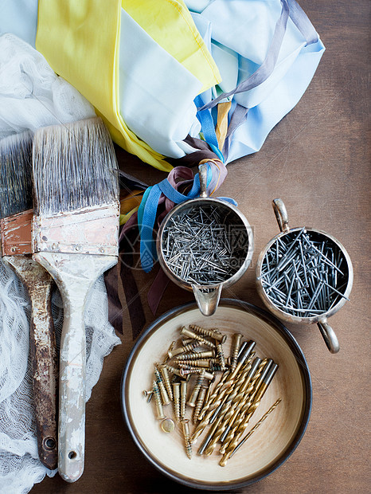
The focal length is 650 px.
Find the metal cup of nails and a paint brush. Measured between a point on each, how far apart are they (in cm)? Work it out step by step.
Metal cup of nails: at (304, 276), depth ≈ 52.2 cm
Paint brush: at (74, 251), depth ≈ 54.0 cm
Difference across the image ≈ 18.8 cm
Depth difference = 54.0 − 52.2 = 1.8 cm
Distance = √(difference across the image² + depth difference²) = √(18.8² + 1.8²) = 18.9 cm
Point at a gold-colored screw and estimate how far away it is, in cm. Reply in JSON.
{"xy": [197, 355], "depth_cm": 55.5}
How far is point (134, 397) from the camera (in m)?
0.544
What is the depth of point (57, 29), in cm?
54.3
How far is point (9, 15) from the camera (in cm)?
55.0
